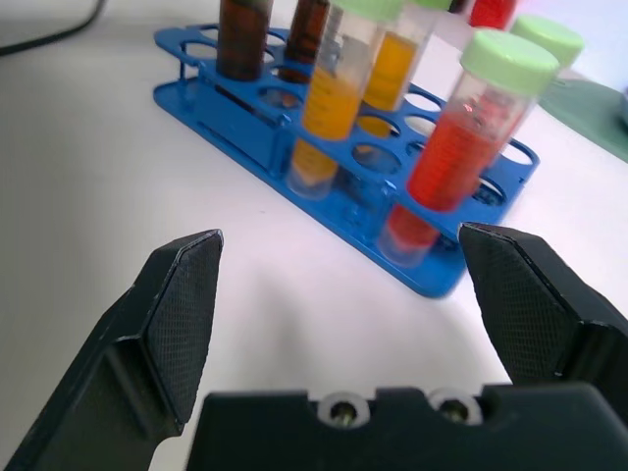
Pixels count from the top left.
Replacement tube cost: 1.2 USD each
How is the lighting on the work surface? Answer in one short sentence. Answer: The surface is brightly lit on the right and dimmer on the left.
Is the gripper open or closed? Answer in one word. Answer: Open
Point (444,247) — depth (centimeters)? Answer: Around 23.3 centimeters.
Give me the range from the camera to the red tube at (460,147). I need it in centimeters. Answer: Around 16.8 centimeters.
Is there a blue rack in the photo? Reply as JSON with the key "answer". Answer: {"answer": "yes"}
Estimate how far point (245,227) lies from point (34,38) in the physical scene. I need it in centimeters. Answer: Around 23.0 centimeters.
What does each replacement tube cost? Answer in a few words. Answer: 1.2 USD each
